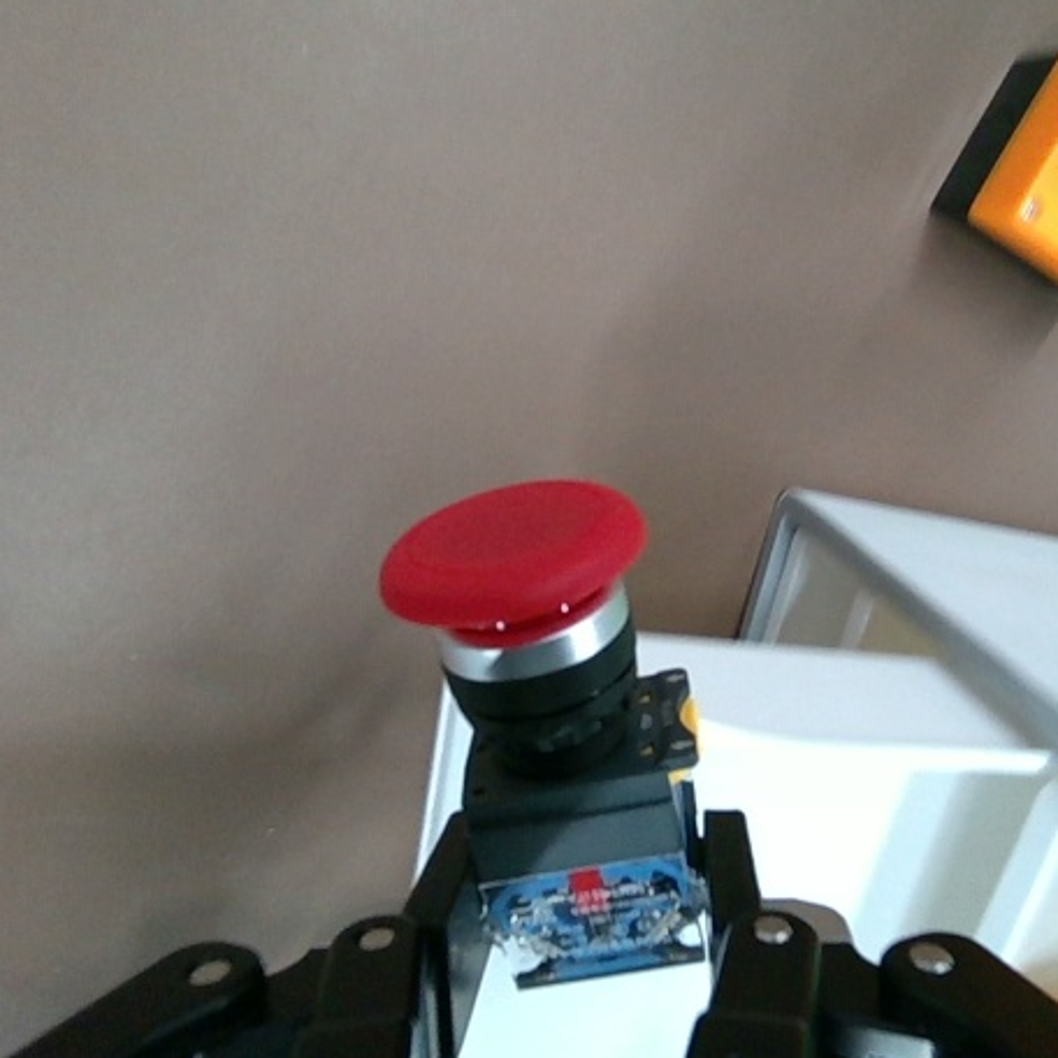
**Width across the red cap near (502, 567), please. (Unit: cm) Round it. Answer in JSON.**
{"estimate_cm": 4}

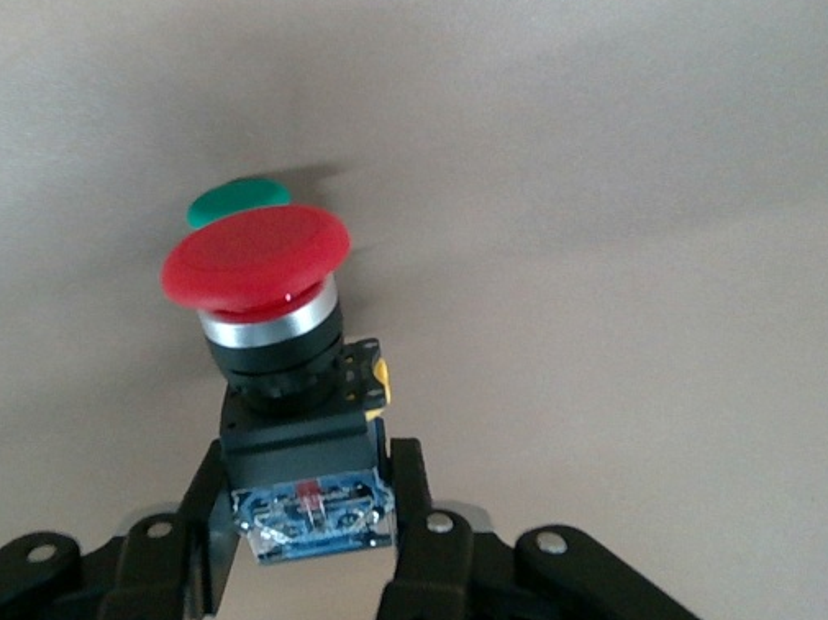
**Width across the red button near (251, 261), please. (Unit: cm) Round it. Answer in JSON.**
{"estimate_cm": 4}

